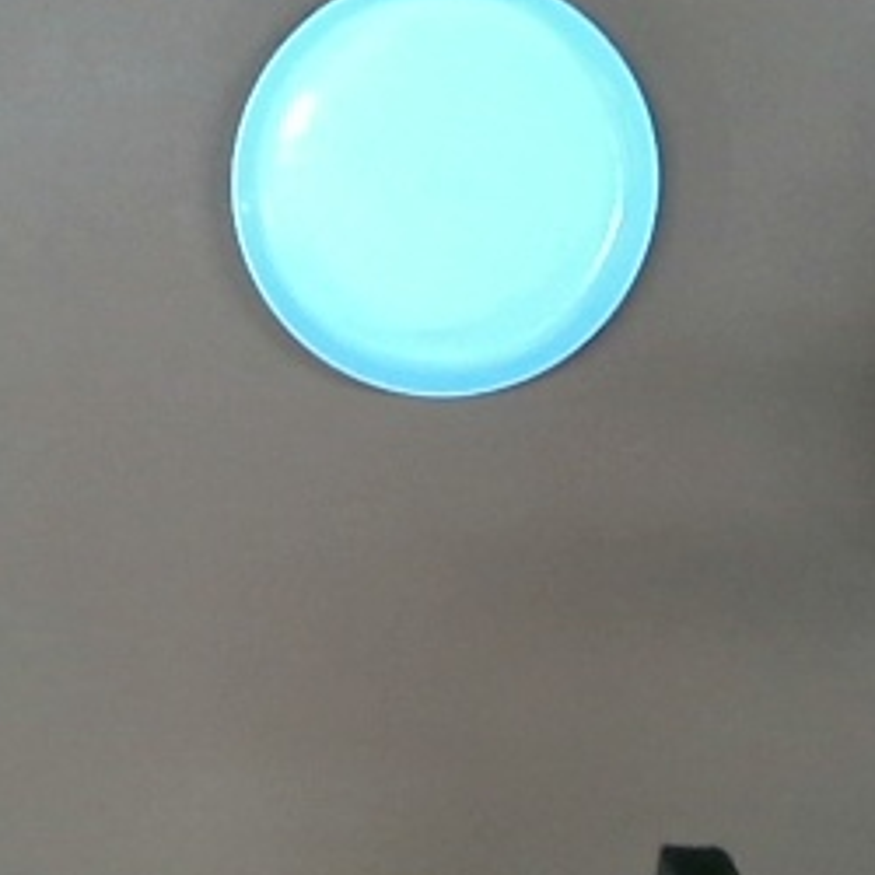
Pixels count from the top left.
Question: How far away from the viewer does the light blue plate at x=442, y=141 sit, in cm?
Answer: 60.2 cm.

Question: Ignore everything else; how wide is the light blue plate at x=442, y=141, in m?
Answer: 0.185 m.

